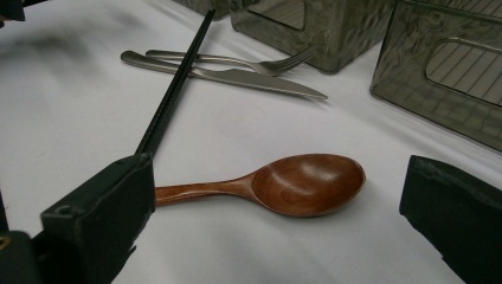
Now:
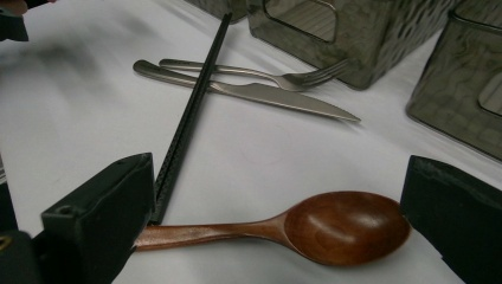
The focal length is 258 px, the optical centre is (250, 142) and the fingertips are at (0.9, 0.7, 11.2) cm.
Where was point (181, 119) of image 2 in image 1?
[163, 98]
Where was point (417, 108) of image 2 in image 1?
[379, 88]
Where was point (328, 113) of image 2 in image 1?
[298, 91]
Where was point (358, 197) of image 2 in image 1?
[320, 158]
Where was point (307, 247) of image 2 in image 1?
[272, 202]
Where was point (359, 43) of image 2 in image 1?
[324, 30]
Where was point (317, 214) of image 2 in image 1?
[284, 175]
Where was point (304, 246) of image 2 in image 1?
[270, 201]
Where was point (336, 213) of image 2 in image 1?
[301, 174]
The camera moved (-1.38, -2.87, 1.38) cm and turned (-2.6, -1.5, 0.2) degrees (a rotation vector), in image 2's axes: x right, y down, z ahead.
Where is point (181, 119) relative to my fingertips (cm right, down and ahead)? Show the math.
Match in image 1: (163, 98)
Lens distortion: small
Corrected for the turn = (163, 98) rotated by (2.6, 1.5, -0.2) degrees = (170, 87)
Disparity in y = 87 − 119 = -32 px
Pixels from centre = 87 − 142 = -55 px
Depth = (focal length × move down − pixels from centre × move ahead) / disparity = (258 × (-2.87) − (-55) × 1.38) / (-32) = (-740.46 − (-75.9)) / (-32) = -664.56 / (-32) = 20.8 cm
Right of the camera = (x − centre x) × depth / focal length = (181 − 250) × 20.8 / 258 = -5.6 cm
Down from the camera = (y − centre y) × depth / focal length = (119 − 142) × 20.8 / 258 = -1.9 cm
Offset = (right, down, depth) − fingertips = (-5.6, -1.9, 20.8) − (0.9, 0.7, 11.2) = (-6.5, -2.6, 9.6) cm
Between the fingers? no
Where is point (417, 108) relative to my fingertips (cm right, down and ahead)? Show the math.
Match in image 1: (379, 88)
Lens distortion: small
Corrected for the turn = (379, 88) rotated by (2.6, 1.5, -0.2) degrees = (389, 74)
Disparity in y = 74 − 108 = -34 px
Pixels from centre = 74 − 142 = -68 px
Depth = (focal length × move down − pixels from centre × move ahead) / disparity = (258 × (-2.87) − (-68) × 1.38) / (-34) = (-740.46 − (-93.84)) / (-34) = -646.62 / (-34) = 19.0 cm
Right of the camera = (x − centre x) × depth / focal length = (417 − 250) × 19.0 / 258 = 12.3 cm
Down from the camera = (y − centre y) × depth / focal length = (108 − 142) × 19.0 / 258 = -2.5 cm
Offset = (right, down, depth) − fingertips = (12.3, -2.5, 19.0) − (0.9, 0.7, 11.2) = (11.4, -3.2, 7.8) cm
Between the fingers? no
